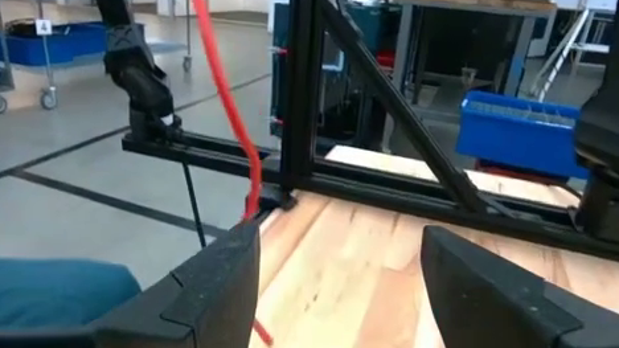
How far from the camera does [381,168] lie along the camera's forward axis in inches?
24.96

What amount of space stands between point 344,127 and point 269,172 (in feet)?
6.81

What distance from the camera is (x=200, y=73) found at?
4.33 meters

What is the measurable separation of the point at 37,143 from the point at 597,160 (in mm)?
2829

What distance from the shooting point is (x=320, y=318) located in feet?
1.16

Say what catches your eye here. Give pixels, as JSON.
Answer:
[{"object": "red strand", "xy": [225, 85]}]

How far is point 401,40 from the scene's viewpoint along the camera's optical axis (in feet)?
7.29

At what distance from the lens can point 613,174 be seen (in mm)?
444

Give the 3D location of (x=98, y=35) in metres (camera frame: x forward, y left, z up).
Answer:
(3.458, 1.732, 1.139)

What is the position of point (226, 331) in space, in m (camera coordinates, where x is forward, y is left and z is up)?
(0.076, 0.015, -0.028)

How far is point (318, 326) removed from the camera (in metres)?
0.34

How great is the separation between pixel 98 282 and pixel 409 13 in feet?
6.84

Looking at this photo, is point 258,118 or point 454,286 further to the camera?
point 258,118

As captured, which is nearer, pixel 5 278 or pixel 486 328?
pixel 486 328

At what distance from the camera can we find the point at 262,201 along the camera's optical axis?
0.52 meters

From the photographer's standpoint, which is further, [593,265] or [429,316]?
[593,265]

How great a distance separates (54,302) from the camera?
1.516 feet

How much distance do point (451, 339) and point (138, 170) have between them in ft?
7.86
